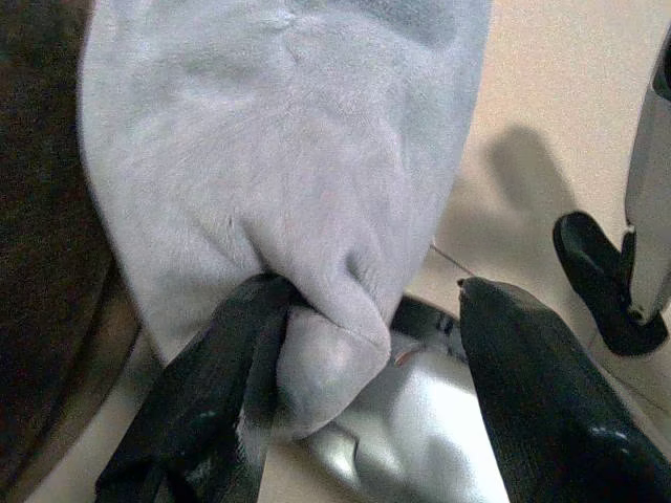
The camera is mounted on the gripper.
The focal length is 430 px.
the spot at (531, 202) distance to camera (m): 0.586
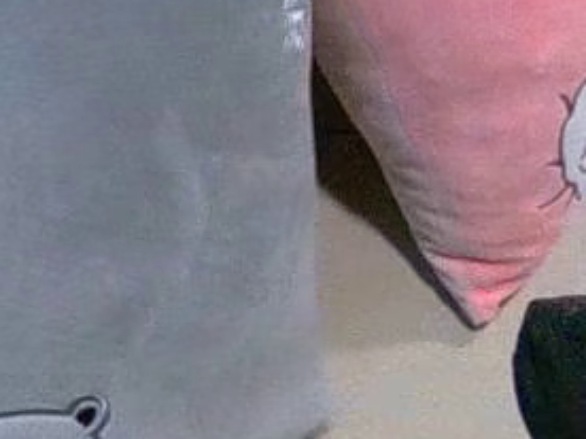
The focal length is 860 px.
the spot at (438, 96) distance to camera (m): 0.411
